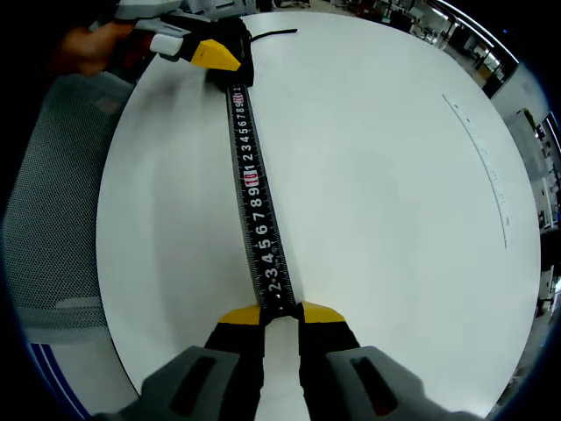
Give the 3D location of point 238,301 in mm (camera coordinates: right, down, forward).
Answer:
(-33, 62, 125)

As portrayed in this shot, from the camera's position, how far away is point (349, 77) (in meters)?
0.182

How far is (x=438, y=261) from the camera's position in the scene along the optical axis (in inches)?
5.06

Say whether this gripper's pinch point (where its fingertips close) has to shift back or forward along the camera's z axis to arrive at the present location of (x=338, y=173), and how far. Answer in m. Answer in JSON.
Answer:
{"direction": "forward", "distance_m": 0.023}

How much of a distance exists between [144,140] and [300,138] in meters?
0.185

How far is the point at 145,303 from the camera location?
0.122 m

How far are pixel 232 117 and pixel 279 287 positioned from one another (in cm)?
14.2

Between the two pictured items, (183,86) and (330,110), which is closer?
(330,110)

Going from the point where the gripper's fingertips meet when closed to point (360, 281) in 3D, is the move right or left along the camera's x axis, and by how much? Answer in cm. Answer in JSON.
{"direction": "right", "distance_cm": 5.5}

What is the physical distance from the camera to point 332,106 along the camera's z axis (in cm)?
16.7

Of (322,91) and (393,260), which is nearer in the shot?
(393,260)

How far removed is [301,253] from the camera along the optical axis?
134 millimetres

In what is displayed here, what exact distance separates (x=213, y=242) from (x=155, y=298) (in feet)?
0.261

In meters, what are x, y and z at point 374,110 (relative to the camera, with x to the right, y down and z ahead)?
(0.104, -0.121, 0.167)

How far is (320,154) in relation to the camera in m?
0.152

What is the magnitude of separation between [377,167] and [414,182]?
1.72 inches

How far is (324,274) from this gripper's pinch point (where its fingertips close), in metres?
0.033

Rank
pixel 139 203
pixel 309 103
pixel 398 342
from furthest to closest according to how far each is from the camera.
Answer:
pixel 309 103 > pixel 139 203 > pixel 398 342

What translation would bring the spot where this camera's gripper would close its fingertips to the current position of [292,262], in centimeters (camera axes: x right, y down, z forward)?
(0.3, -2.9, 0.7)

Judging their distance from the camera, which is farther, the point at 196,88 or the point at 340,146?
the point at 196,88

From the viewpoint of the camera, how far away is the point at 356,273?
0.425ft

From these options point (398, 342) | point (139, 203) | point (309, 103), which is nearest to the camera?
point (398, 342)

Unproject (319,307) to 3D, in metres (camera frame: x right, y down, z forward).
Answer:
(0.021, 0.052, 0.096)

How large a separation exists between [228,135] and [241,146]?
39 millimetres

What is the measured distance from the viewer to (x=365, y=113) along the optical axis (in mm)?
165

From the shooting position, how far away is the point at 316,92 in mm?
172

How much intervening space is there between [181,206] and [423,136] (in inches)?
10.81
